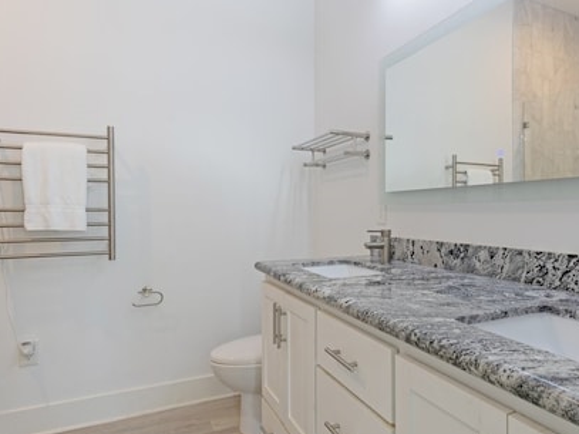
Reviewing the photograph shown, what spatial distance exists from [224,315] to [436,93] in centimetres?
169

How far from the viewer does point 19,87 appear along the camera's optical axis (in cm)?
209

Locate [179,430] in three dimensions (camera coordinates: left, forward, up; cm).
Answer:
(53, 207, -105)

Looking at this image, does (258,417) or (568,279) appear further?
(258,417)

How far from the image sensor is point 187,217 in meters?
2.38

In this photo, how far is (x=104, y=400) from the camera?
87.1 inches

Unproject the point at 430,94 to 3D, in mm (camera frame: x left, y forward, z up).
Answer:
(-591, 1609, 509)

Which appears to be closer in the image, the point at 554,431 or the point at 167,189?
the point at 554,431

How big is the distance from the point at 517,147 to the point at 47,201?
202 cm

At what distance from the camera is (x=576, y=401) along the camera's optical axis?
1.45 ft

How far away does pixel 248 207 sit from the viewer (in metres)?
2.50

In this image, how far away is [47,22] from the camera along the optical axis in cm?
213

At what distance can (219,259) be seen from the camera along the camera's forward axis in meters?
2.44

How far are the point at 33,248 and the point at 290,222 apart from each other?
4.41 feet

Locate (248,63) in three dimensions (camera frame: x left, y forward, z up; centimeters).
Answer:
(24, 248, 93)

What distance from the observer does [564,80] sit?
1.05 m

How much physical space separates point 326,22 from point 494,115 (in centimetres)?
155

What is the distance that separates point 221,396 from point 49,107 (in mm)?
1789

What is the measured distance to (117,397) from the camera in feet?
7.32

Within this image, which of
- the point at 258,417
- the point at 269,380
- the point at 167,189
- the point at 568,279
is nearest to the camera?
the point at 568,279

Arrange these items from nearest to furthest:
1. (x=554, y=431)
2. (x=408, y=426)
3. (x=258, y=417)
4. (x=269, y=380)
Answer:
(x=554, y=431), (x=408, y=426), (x=269, y=380), (x=258, y=417)

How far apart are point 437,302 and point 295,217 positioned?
1.68 m

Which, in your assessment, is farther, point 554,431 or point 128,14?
point 128,14
